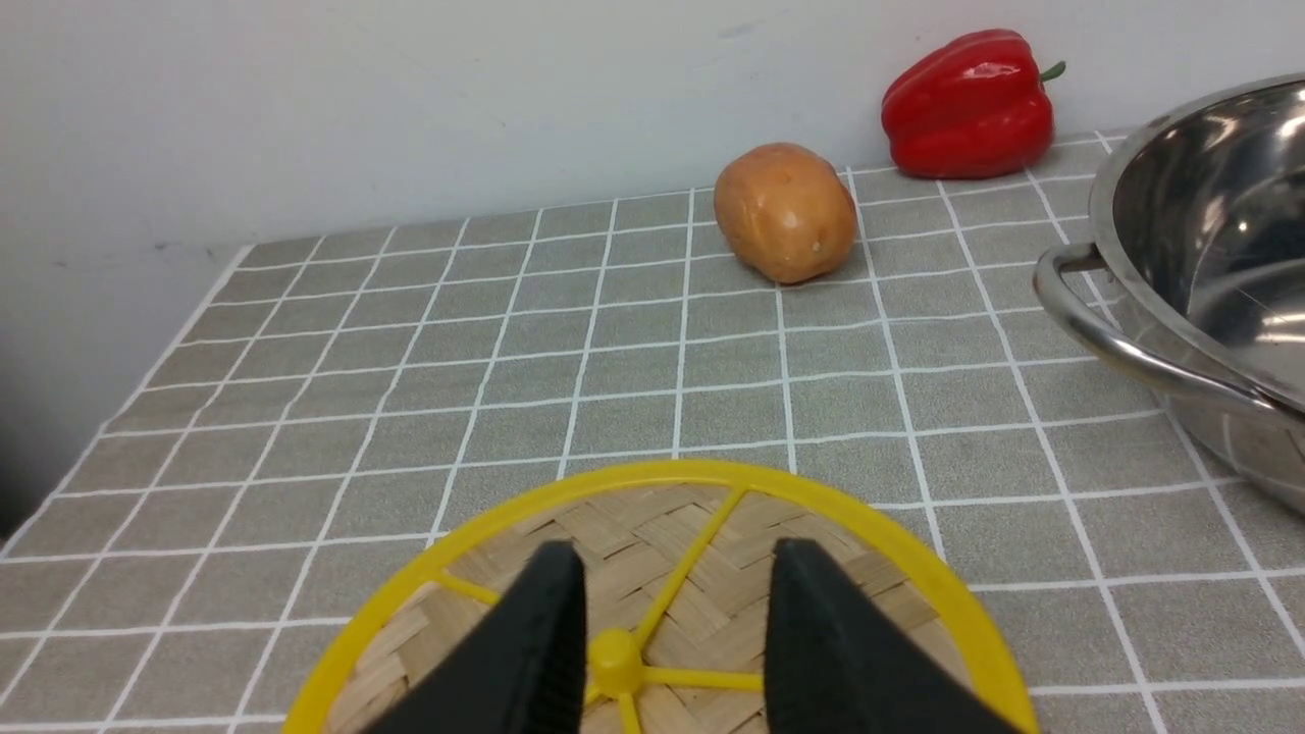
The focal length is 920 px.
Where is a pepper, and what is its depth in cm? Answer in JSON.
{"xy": [967, 120], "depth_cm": 47.9}
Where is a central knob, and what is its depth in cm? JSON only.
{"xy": [614, 648], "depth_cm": 25.2}
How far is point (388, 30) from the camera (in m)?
0.500
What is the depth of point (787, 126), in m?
0.531
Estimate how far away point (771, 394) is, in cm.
39.1
